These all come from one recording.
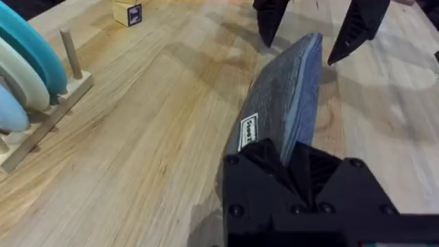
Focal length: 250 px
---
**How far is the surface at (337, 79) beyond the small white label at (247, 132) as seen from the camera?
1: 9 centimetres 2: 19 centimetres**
2

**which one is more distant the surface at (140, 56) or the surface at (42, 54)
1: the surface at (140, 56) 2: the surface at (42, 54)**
1

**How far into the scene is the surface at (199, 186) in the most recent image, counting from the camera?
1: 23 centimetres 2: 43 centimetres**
1

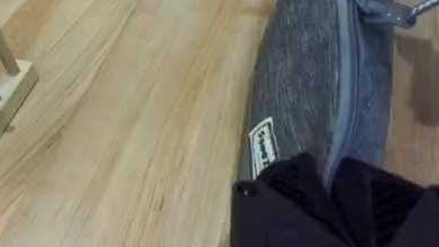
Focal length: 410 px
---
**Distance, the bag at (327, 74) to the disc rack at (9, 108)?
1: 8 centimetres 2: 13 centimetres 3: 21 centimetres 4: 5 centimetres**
3

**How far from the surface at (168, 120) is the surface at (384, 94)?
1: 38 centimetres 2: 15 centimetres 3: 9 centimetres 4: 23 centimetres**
2

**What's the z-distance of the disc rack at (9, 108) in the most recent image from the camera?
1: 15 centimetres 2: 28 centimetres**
2

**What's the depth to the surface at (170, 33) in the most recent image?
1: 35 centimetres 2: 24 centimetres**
1

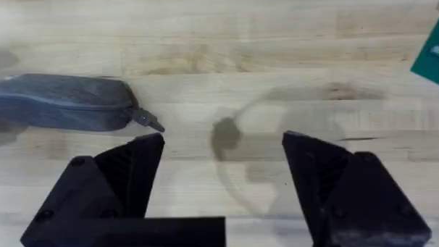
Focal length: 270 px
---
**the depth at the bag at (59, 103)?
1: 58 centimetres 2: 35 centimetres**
2

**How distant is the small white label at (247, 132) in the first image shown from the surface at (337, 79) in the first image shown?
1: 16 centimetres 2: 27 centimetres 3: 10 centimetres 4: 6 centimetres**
2

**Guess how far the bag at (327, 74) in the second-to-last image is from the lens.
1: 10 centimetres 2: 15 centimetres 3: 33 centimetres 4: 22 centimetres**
4

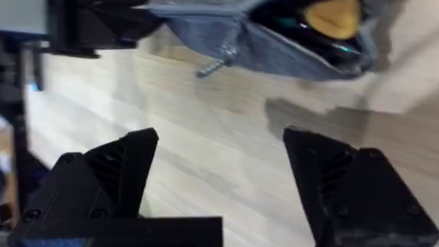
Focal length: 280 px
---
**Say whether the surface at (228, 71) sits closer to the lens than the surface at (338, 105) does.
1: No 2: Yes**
1

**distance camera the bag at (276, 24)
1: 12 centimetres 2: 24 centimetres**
2

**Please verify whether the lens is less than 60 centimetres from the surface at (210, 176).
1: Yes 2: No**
1

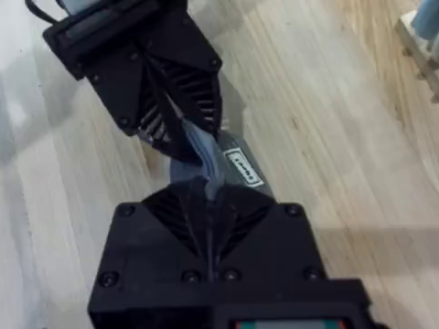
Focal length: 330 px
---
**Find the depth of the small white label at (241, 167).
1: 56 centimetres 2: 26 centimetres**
2

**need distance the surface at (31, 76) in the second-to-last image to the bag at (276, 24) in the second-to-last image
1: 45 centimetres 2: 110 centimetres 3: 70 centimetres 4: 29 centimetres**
3

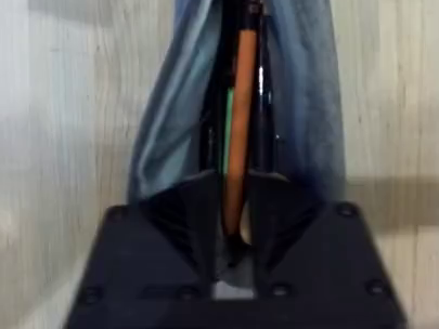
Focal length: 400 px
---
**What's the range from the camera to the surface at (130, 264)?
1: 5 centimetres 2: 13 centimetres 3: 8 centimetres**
2

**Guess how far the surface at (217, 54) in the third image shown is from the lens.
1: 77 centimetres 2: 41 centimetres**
2

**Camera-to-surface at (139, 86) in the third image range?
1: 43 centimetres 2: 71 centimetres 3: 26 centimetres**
1

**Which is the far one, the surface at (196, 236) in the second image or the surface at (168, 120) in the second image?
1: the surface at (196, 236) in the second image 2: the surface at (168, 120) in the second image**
2

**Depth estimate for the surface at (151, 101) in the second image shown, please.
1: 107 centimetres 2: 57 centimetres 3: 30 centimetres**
3

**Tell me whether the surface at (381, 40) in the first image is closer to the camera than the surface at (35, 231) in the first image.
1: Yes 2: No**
2

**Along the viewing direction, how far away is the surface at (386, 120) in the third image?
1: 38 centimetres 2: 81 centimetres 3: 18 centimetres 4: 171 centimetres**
1

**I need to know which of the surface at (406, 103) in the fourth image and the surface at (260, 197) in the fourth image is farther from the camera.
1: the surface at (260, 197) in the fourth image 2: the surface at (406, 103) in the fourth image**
1

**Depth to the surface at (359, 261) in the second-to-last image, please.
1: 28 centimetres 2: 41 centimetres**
1

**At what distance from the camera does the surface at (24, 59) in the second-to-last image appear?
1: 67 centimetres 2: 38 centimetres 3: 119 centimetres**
2

